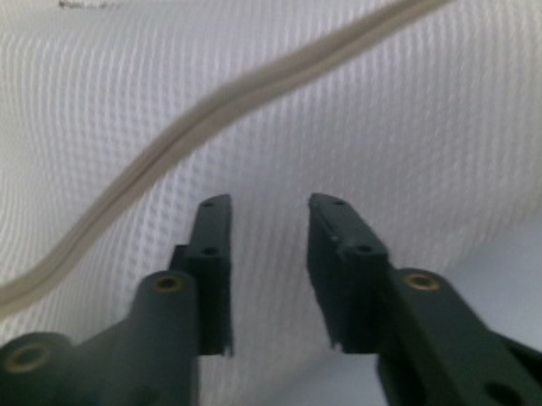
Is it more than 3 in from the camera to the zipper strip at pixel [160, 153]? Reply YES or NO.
YES
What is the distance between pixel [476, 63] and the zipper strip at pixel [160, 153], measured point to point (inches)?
I get 4.7 in.
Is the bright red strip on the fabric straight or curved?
The strip is beige rather than red, and it's curved.
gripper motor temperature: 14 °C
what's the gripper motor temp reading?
The gripper motor temperature reads 14 °C.
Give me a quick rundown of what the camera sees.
Two dark gripper fingers reach in from the bottom of the frame, held apart with nothing between the tips. Behind them is a white textured mesh fabric with a beige zipper-like strip curving diagonally across it. A plain pale surface shows at the lower right.
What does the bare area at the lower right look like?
It's a plain, smooth, pale grey-white surface.
